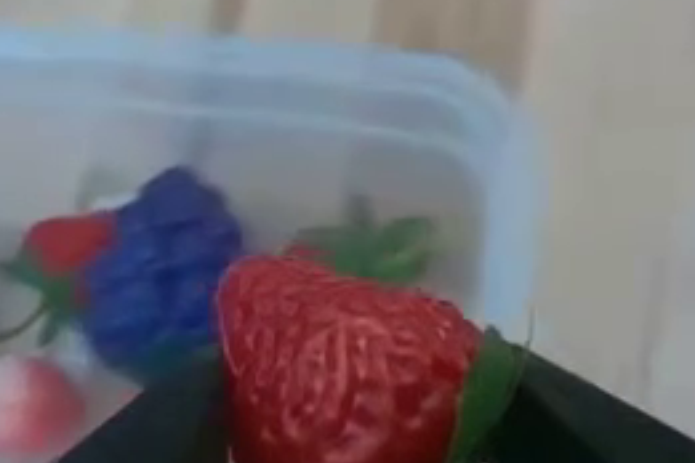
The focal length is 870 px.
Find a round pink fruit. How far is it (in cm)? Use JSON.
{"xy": [25, 408], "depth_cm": 25.0}
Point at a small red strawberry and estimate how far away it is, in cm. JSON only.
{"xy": [374, 381], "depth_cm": 8.2}
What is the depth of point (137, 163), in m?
0.280
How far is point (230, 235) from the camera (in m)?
0.230
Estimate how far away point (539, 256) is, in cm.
23.4
